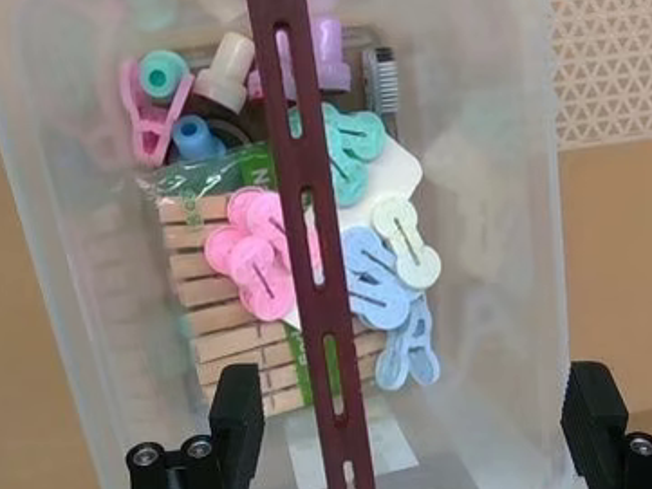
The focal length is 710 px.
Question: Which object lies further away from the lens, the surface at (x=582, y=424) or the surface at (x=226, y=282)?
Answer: Farther: the surface at (x=226, y=282)

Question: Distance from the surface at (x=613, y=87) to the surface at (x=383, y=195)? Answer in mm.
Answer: About 155 millimeters apart.

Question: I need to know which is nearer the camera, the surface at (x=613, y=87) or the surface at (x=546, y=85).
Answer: It's the surface at (x=546, y=85).

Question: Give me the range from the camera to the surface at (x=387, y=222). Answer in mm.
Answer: Somewhere near 386 millimeters.

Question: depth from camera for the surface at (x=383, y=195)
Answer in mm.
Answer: The camera is 392 millimeters from the surface at (x=383, y=195).

